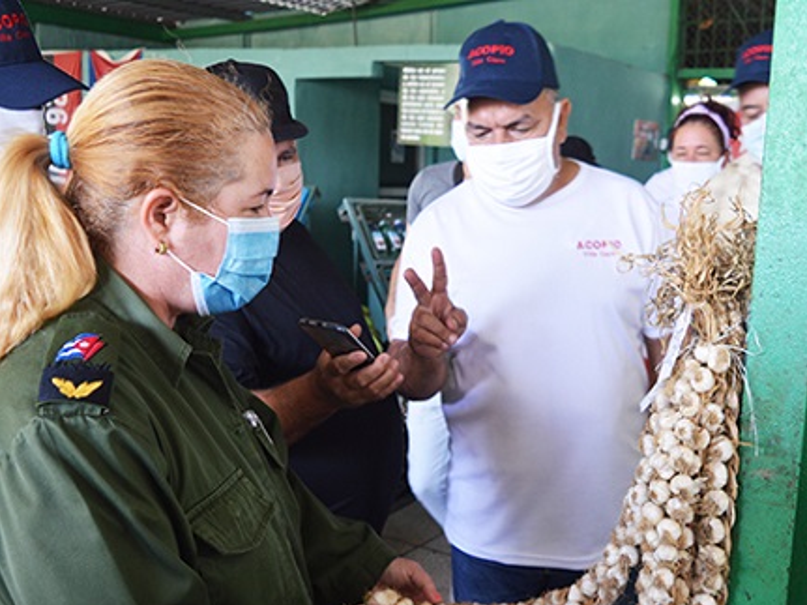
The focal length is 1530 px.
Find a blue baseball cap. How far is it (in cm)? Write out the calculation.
Position in the image: (504, 64)
Opposite edges: (461, 72), (551, 57)
Size in pixels = √((551 - 461)² + (72 - 57)²) = 91 px
Physical size ≈ 17.2 cm
Distance = focal length × physical size / size in pixels = 1530 × 17.2 / 91 = 289.2 cm
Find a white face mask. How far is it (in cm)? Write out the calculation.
Position in the image: (515, 167)
Opposite edges: (474, 182), (555, 150)
Size in pixels = √((555 - 474)² + (182 - 150)²) = 87 px
Physical size ≈ 16.0 cm
Distance = focal length × physical size / size in pixels = 1530 × 16.0 / 87 = 281.4 cm
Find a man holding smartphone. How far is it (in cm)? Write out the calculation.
Position in the image: (294, 364)
Opposite edges: (234, 60), (377, 529)
Size in pixels = √((377 - 234)² + (529 - 60)²) = 490 px
Physical size ≈ 91.8 cm
Distance = focal length × physical size / size in pixels = 1530 × 91.8 / 490 = 286.6 cm
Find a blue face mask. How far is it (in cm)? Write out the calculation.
Position in the image: (236, 263)
Opposite edges: (203, 315), (266, 218)
Size in pixels = √((266 - 203)² + (315 - 218)²) = 116 px
Physical size ≈ 16.7 cm
Distance = focal length × physical size / size in pixels = 1530 × 16.7 / 116 = 220.3 cm
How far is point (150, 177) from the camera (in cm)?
206.7
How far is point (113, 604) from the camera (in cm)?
189.9
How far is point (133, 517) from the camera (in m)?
1.914
